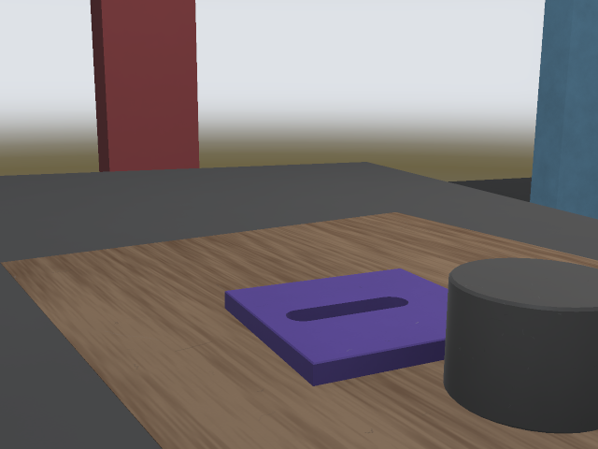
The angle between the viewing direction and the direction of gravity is 78 degrees.
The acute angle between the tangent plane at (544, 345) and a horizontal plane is 90 degrees.
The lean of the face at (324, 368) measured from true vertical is 1 degree.
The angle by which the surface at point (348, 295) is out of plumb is 90 degrees.
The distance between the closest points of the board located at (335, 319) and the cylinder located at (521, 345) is 0.2 inches.
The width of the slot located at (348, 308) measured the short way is 0.6 inches.
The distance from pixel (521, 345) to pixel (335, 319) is 3.5 inches.
